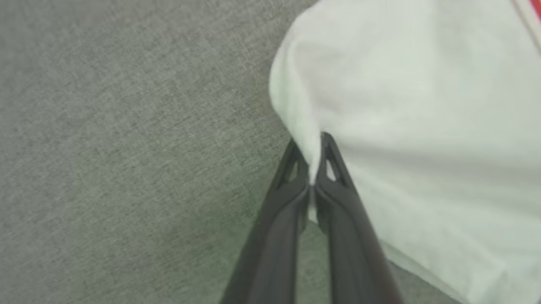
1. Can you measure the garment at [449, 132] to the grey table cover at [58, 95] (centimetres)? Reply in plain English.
The actual distance between the garment at [449, 132] and the grey table cover at [58, 95] is close to 15.3 cm.
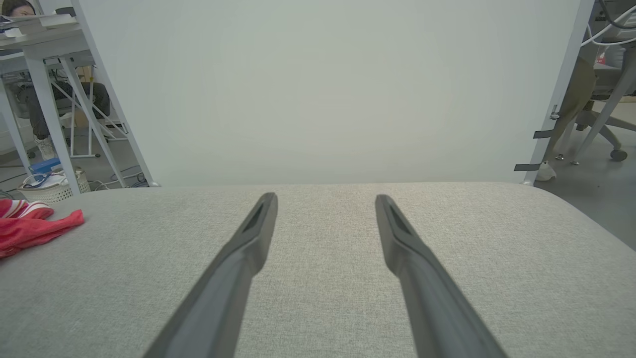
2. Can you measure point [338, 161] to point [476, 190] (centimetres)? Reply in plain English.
The actual distance between point [338, 161] and point [476, 190] is close to 36.6 cm.
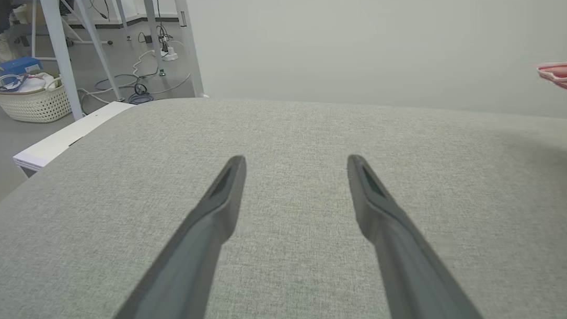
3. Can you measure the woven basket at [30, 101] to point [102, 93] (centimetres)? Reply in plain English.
The actual distance between the woven basket at [30, 101] and point [102, 93] is close to 33.1 cm.
